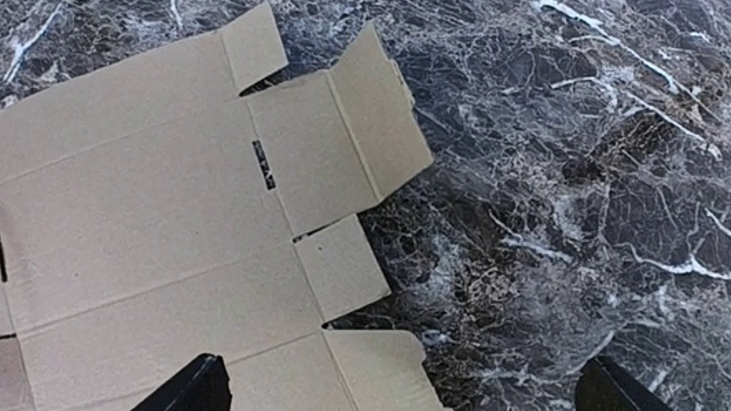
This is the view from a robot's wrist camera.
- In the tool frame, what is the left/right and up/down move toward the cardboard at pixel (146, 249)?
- left by 14.1 centimeters, then down by 6.0 centimeters
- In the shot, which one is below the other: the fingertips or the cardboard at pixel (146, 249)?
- the fingertips
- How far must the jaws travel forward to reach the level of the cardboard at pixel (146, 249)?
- 11.8 centimeters
